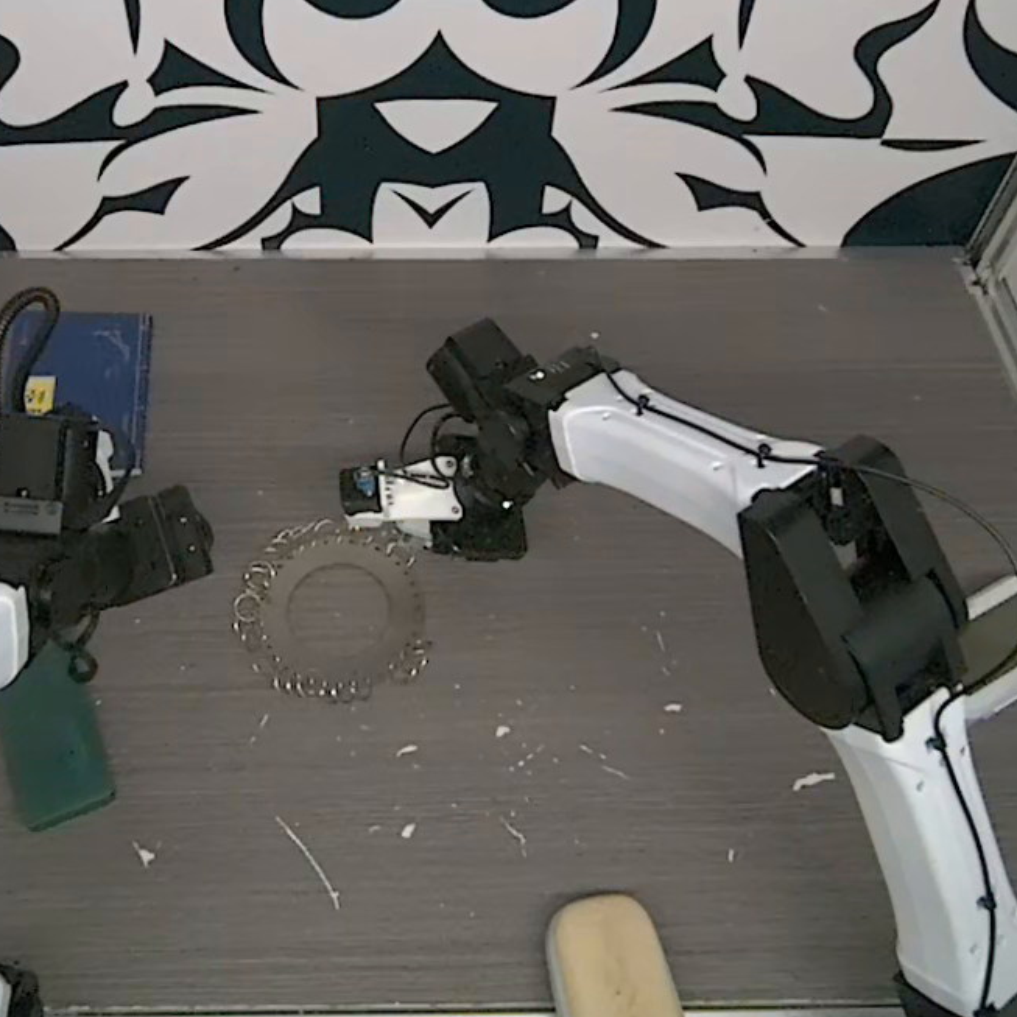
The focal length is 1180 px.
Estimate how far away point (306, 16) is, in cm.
105.9
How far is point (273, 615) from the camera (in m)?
0.971
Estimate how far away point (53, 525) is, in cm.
69.8
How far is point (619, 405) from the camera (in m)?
0.729
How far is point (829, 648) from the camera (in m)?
0.582
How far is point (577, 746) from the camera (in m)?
0.905
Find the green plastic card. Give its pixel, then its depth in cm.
(50, 721), 90.1 cm
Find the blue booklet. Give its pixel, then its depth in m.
(98, 357), 1.127 m
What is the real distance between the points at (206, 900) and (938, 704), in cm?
51.1
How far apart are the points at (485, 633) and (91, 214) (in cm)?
60.3
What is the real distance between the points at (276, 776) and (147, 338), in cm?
45.0
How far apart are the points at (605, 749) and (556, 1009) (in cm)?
19.5
